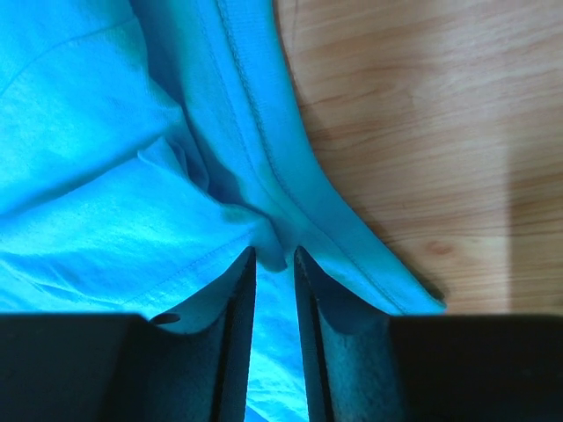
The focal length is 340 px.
1. In three-dimensional space, how far apart are pixel (215,243) and pixel (481,263)?
Roughly 11 cm in a straight line.
2. Find the distance between pixel (481,263) and the camera.
Its depth is about 13 cm.
3. What depth would a depth sensor at the camera report for pixel (270,128)?
11 cm, roughly.
